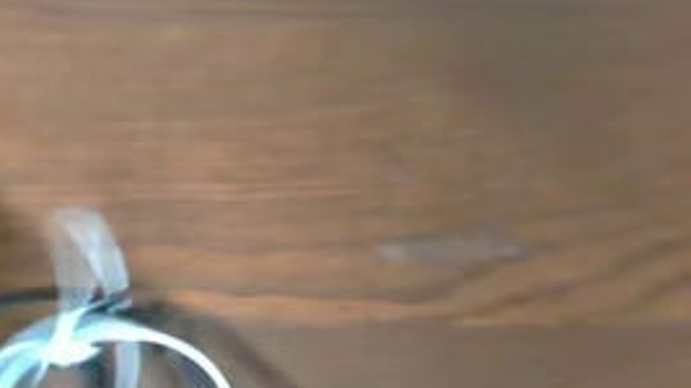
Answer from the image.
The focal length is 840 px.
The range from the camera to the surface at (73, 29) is 20.1 inches.
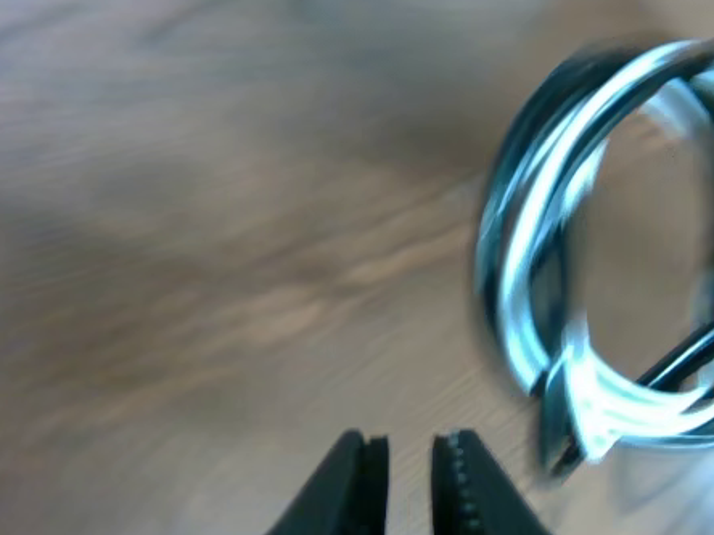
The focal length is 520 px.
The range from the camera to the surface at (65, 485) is 10.2 inches.
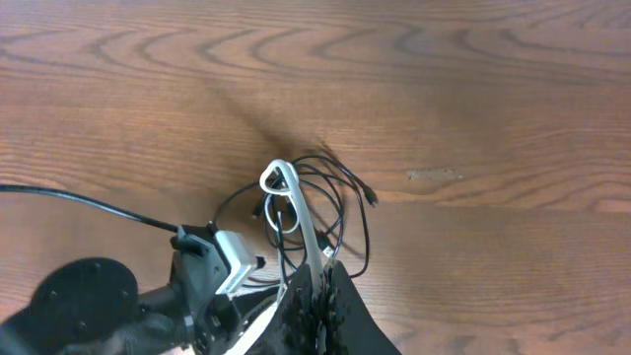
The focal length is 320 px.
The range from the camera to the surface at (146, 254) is 19.4 inches.
